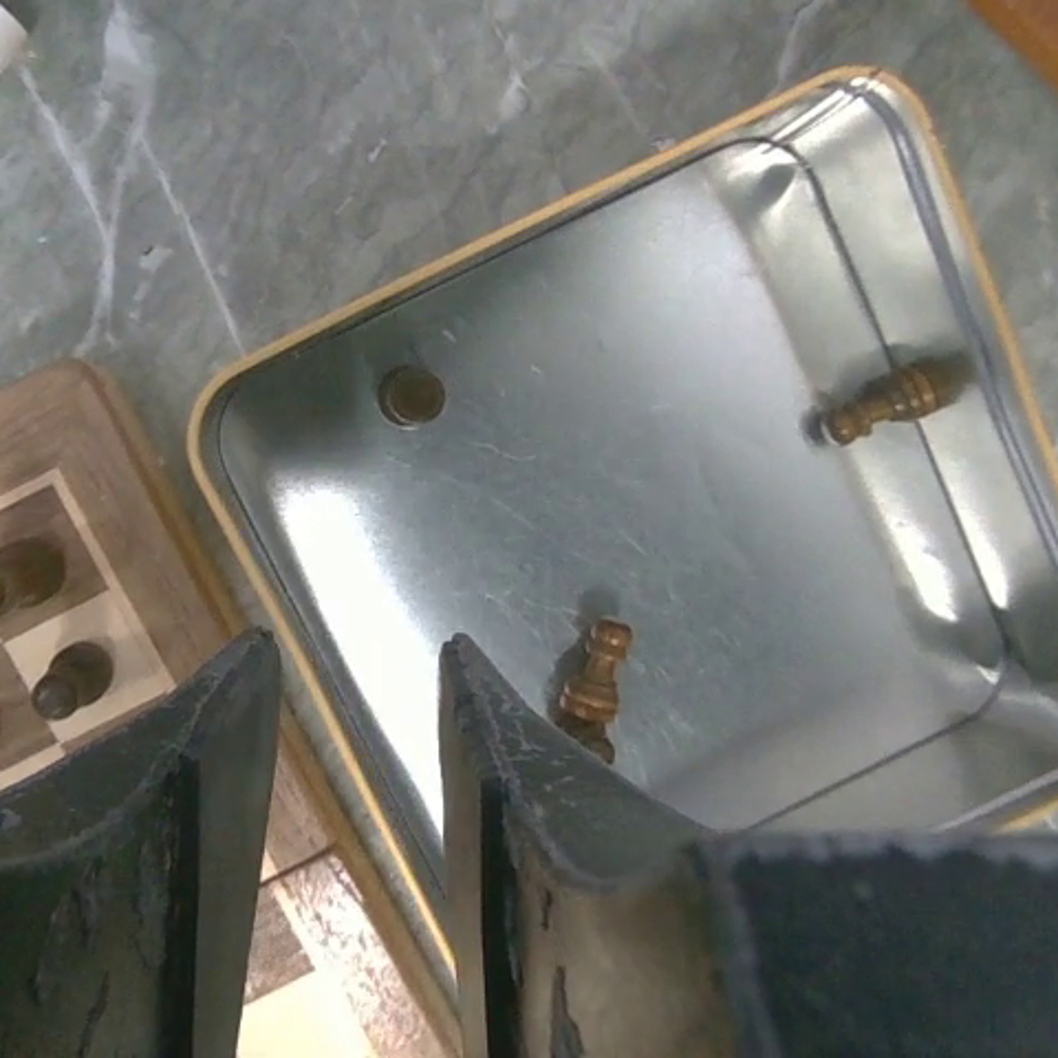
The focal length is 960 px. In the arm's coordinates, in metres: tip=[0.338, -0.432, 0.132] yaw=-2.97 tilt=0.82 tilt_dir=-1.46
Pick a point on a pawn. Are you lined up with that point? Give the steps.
Pawn: pixel (78, 677)
Where the gripper would land, going straight down: (348, 569)
Offset right in the picture: about -0.065 m
Offset up in the picture: about -0.023 m
Picture right, in the arm's axes = (cos(yaw), sin(yaw)) = (cos(-2.97), sin(-2.97)) = (-0.985, -0.171)
Picture up, in the arm's axes = (-sin(yaw), cos(yaw)) = (0.171, -0.985)
Move = offset right * picture right + offset up * picture up = -0.065 * (-0.985, -0.171) + (-0.023) * (0.171, -0.985) = (0.060, 0.034) m
New position = tip + move = (0.338, -0.432) + (0.060, 0.034) = (0.398, -0.398) m
Distance to move = sqrt(0.060^2 + 0.034^2) = 0.069 m
Lined up (within 0.02 m)? 0.069 >= 0.02, so no
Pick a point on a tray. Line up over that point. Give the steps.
Tray: pixel (882, 677)
Where the gripper would land, going straight down: (348, 569)
Offset right in the picture: about 0.158 m
Offset up in the picture: about -0.032 m
Picture right, in the arm's axes = (cos(yaw), sin(yaw)) = (cos(-2.97), sin(-2.97)) = (-0.985, -0.171)
Picture up, in the arm's axes = (-sin(yaw), cos(yaw)) = (0.171, -0.985)
Move = offset right * picture right + offset up * picture up = 0.158 * (-0.985, -0.171) + (-0.032) * (0.171, -0.985) = (-0.161, 0.005) m
New position = tip + move = (0.338, -0.432) + (-0.161, 0.005) = (0.177, -0.427) m
Distance to move = sqrt((-0.161)^2 + 0.005^2) = 0.161 m
Lined up to begin with (within 0.02 m)? 0.161 >= 0.02, so no
